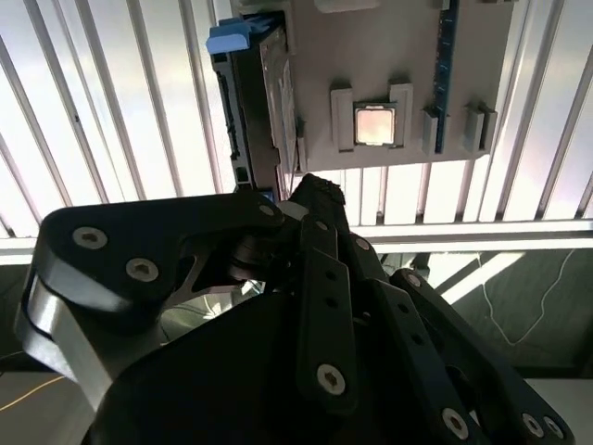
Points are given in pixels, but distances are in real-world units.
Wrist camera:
est. distance pixel (525, 123) to pixel (169, 206):
34 centimeters
estimated depth of pixel (525, 123):
32 centimeters
pixel (169, 206) depth (from camera):
9 centimeters
pixel (478, 209) ↔ pixel (352, 15) distance:
22 centimeters
pixel (545, 310)-to-pixel (64, 406) depth gap:
29 centimeters
camera-to-pixel (124, 34) distance:
29 centimeters
sensor-to-pixel (478, 209) distance:
37 centimeters
